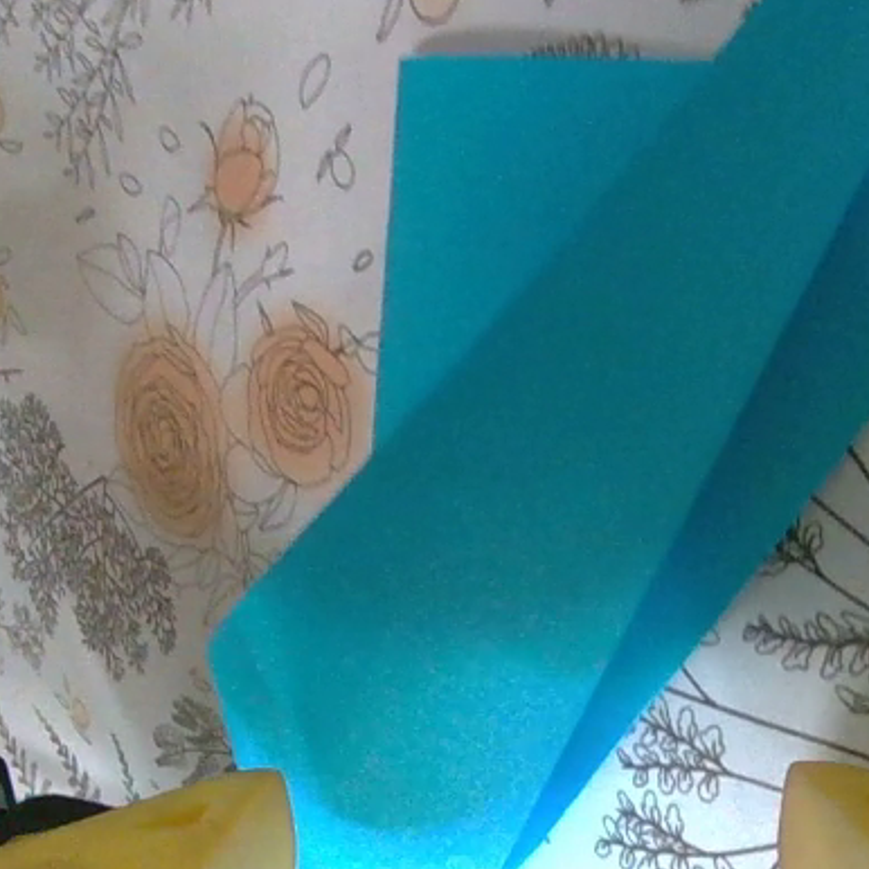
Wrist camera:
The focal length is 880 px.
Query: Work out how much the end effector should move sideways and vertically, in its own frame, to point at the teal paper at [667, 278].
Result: right: 0.013 m, up: 0.052 m
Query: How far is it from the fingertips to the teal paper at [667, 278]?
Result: 0.057 m
